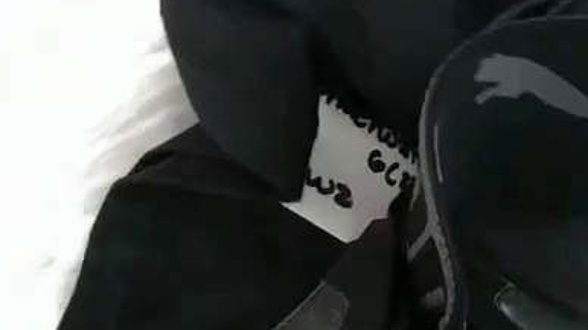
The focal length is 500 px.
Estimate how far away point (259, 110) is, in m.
0.117
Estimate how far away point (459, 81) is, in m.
0.116
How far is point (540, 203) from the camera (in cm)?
13.7
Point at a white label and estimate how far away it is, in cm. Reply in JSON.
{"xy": [360, 172], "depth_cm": 12.6}
